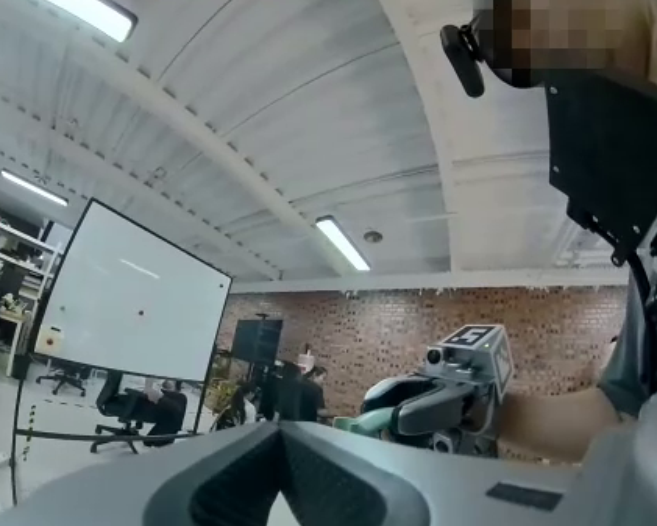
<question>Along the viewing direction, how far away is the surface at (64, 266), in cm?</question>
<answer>91.9 centimeters</answer>
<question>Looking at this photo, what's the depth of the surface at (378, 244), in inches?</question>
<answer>174.0 inches</answer>
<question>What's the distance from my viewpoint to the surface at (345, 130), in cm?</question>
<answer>239.8 centimeters</answer>
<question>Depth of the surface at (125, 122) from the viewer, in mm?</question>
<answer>2151 millimeters</answer>
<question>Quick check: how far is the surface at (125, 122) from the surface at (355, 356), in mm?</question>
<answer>5194 millimeters</answer>
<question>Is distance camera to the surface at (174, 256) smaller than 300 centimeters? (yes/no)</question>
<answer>Yes</answer>
